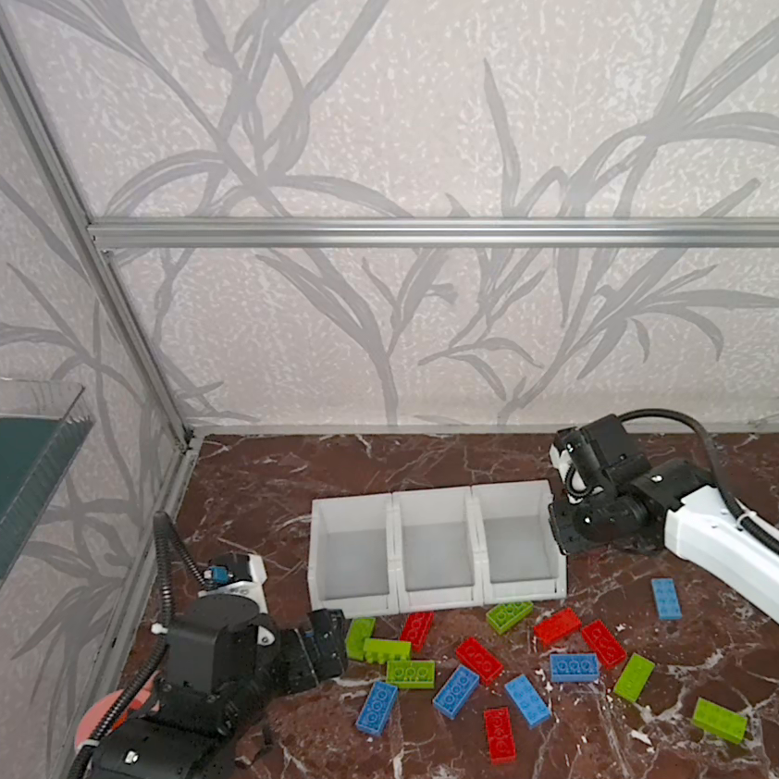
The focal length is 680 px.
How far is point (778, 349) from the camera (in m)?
1.150
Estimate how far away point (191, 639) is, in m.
0.512
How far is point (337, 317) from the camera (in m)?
1.096
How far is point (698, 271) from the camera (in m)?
1.041
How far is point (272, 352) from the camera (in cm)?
114.3
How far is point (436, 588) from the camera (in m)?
0.993
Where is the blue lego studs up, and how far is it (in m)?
(530, 705), 0.893 m
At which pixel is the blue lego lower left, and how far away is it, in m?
(377, 711), 0.883 m
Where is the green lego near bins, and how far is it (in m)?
(507, 616), 0.973 m
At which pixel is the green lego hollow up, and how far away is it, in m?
(401, 675), 0.919 m
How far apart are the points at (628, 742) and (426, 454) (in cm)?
58.0
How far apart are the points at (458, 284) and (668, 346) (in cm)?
37.1
